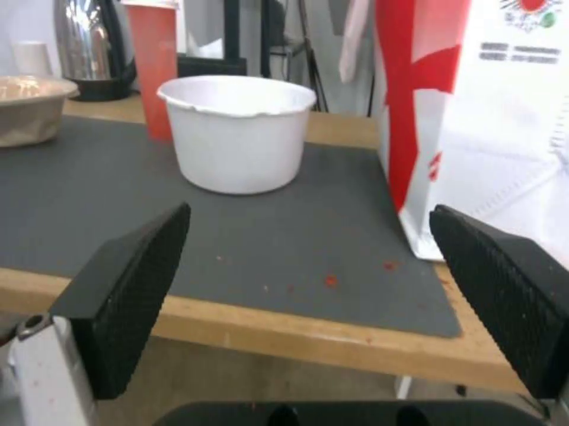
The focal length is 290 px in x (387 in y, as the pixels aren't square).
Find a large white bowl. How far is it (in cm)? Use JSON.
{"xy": [237, 126], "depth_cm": 34.1}
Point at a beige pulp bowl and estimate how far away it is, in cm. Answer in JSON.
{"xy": [30, 99], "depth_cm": 43.5}
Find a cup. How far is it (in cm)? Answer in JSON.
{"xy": [163, 68], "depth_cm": 50.3}
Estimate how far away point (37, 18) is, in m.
0.857
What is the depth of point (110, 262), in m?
0.078
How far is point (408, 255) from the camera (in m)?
0.308
